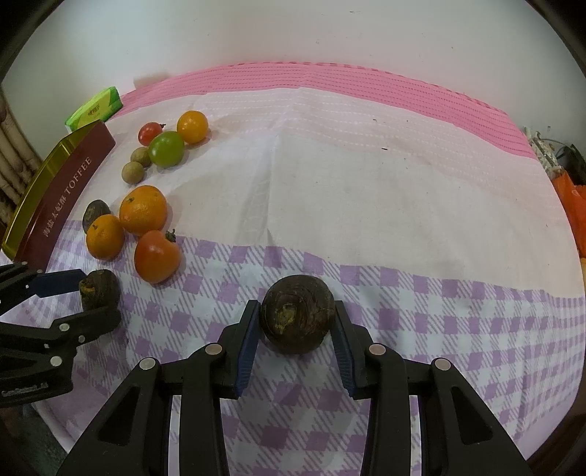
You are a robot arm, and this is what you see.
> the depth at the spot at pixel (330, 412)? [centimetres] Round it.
Roughly 10 centimetres from the viewpoint.
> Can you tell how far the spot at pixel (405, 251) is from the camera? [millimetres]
142 millimetres, roughly.
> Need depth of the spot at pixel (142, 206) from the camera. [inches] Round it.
5 inches or so.
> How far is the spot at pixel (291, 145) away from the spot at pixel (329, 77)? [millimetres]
210 millimetres
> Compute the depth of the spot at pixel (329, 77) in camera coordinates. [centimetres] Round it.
That's 28 centimetres.
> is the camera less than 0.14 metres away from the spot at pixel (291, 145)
no
